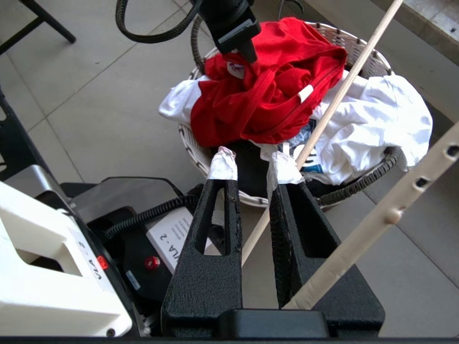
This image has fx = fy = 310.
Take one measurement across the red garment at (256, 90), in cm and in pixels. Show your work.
Actual size ≈ 25.4 cm
Endpoints: (216, 145), (306, 24)
Size in pixels = √((306 - 216)² + (145 - 24)²) = 151 px
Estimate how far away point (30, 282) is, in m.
0.238
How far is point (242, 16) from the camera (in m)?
0.325
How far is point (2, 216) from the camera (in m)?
0.272
